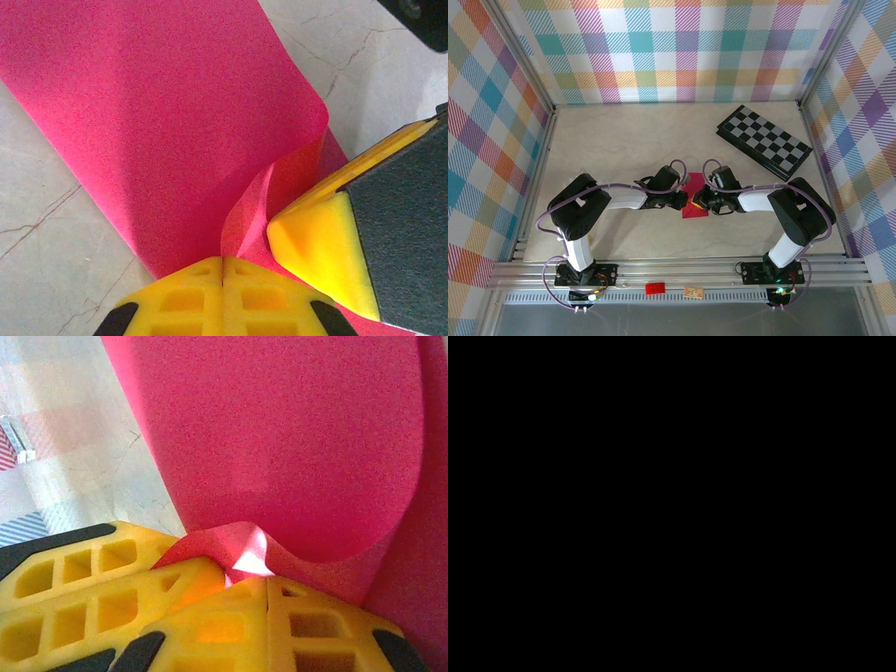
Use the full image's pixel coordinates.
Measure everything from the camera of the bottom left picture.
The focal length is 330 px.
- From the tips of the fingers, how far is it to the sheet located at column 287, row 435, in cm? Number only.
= 5
